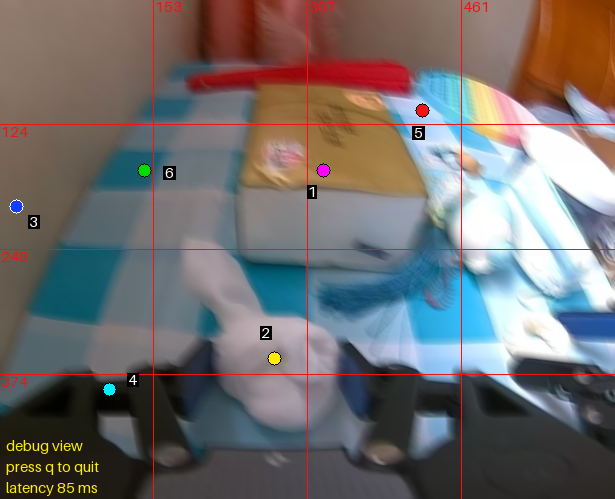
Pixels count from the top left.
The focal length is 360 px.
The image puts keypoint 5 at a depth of 40.1 cm.
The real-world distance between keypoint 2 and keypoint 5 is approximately 37.7 cm.
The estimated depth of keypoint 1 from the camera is 17.2 cm.
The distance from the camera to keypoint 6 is 26.0 cm.
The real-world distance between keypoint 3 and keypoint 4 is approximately 14.3 cm.
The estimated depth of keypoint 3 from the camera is 15.1 cm.
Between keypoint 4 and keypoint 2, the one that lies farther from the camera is keypoint 2.
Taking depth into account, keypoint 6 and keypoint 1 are 16.4 cm apart.
